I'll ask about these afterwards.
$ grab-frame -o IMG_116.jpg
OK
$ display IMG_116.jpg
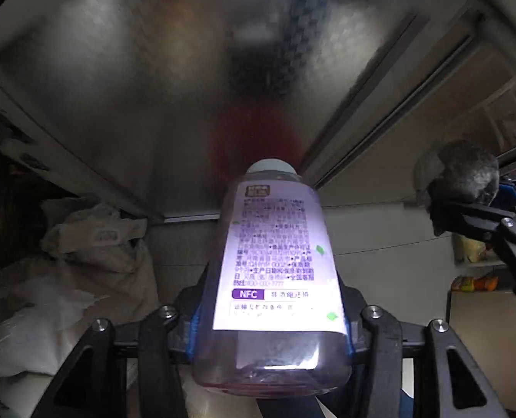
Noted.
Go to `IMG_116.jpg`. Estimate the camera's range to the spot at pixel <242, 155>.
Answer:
Approximately 28.8cm
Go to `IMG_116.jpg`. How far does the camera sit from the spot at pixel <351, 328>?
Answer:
Approximately 6.8cm
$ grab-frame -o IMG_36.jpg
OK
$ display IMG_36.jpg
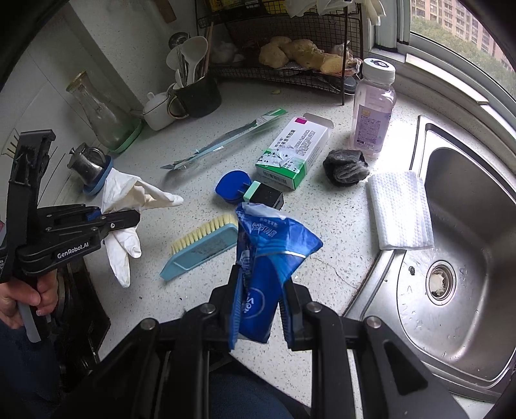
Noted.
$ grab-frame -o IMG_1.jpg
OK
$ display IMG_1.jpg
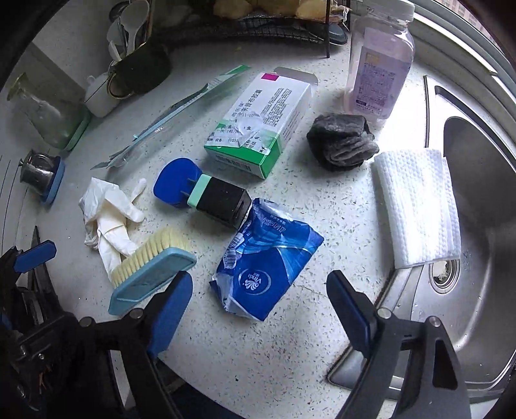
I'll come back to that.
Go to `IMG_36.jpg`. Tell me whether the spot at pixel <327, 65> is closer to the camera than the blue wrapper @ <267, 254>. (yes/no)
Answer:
No
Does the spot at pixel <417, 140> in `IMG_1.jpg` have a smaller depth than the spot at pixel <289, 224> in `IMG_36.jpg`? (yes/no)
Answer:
No
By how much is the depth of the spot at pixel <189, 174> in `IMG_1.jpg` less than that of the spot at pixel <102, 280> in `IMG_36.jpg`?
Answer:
10.7cm
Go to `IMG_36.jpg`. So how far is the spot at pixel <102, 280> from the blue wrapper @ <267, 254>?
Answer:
Approximately 34.7cm
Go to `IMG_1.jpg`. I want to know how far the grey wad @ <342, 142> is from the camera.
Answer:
Approximately 11.8cm
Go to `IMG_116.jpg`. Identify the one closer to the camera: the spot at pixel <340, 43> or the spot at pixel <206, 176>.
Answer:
The spot at pixel <340, 43>
